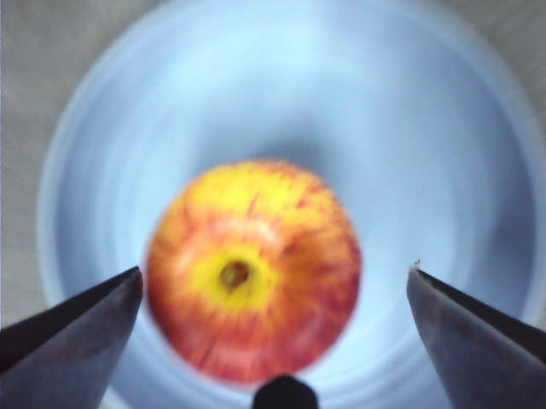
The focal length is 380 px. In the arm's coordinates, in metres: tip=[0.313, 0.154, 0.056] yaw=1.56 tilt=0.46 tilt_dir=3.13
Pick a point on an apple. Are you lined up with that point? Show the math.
Apple: pixel (252, 268)
Where the gripper would land: (279, 277)
Offset right in the image ≈ -0.008 m
Offset up in the image ≈ 0.005 m
Image right, in the arm's axes = (cos(yaw), sin(yaw)) = (cos(1.56), sin(1.56)) = (0.011, 1.000)
Image up, in the arm's axes = (-sin(yaw), cos(yaw)) = (-1.000, 0.011)
Move = offset right * image right + offset up * image up = -0.008 * (0.011, 1.000) + 0.005 * (-1.000, 0.011) = (-0.005, -0.008) m
Goal = tip + move = (0.313, 0.154) + (-0.005, -0.008) = (0.308, 0.146) m
Length of the move = sqrt((-0.005)^2 + (-0.008)^2) = 0.009 m
Lined up (within 0.02 m)? 0.009 < 0.02, so yes
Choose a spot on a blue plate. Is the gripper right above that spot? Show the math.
Blue plate: pixel (409, 111)
Where the gripper would land: (279, 277)
Offset right in the image ≈ 0.058 m
Offset up in the image ≈ 0.071 m
Image right, in the arm's axes = (cos(yaw), sin(yaw)) = (cos(1.56), sin(1.56)) = (0.011, 1.000)
Image up, in the arm's axes = (-sin(yaw), cos(yaw)) = (-1.000, 0.011)
Move = offset right * image right + offset up * image up = 0.058 * (0.011, 1.000) + 0.071 * (-1.000, 0.011) = (-0.070, 0.059) m
Goal = tip + move = (0.313, 0.154) + (-0.070, 0.059) = (0.243, 0.213) m
Length of the move = sqrt((-0.070)^2 + 0.059^2) = 0.092 m
Lined up (within 0.02 m)? 0.092 >= 0.02, so no
